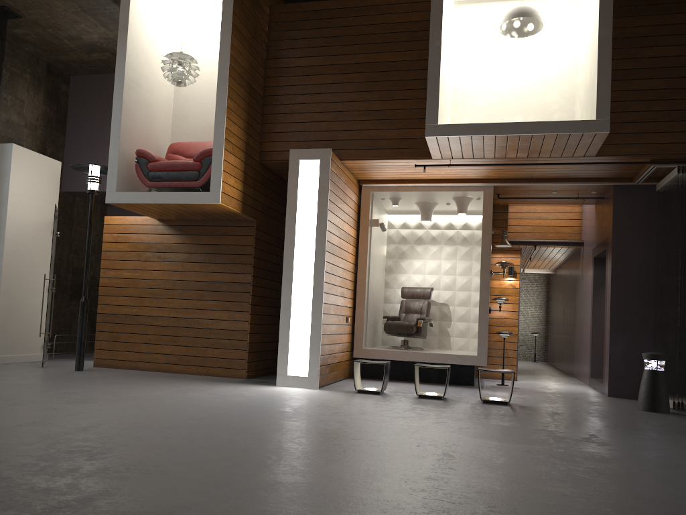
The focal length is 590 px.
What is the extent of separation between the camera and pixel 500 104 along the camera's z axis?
8.44m

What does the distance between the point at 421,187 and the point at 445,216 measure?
5.60 ft

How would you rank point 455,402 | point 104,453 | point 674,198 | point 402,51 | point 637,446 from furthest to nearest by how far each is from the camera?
1. point 402,51
2. point 674,198
3. point 455,402
4. point 637,446
5. point 104,453

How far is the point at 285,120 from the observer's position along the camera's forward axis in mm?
8365

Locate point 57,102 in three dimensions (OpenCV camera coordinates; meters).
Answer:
(-5.07, -3.27, 10.53)

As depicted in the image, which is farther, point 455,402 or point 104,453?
point 455,402

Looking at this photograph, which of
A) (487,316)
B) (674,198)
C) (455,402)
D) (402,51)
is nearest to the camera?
(455,402)

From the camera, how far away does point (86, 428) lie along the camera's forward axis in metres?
4.27

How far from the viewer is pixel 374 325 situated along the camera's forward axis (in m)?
9.99

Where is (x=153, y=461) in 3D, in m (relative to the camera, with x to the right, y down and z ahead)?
(-1.10, 1.01, 3.45)

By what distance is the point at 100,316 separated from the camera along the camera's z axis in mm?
8858

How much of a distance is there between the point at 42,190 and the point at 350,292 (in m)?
5.06

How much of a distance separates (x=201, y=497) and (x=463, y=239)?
8.44 m

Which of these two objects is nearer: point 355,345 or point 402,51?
point 402,51

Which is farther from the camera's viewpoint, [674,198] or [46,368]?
[46,368]

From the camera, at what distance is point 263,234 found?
8.66m

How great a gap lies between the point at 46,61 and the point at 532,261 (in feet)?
35.7

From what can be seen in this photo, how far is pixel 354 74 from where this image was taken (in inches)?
322

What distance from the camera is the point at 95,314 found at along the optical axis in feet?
38.6

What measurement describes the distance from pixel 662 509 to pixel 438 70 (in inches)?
213

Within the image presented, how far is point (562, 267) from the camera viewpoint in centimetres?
1441

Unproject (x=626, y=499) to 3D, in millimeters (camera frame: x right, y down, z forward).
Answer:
(1499, 1126, 3143)

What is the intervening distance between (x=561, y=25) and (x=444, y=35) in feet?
7.09
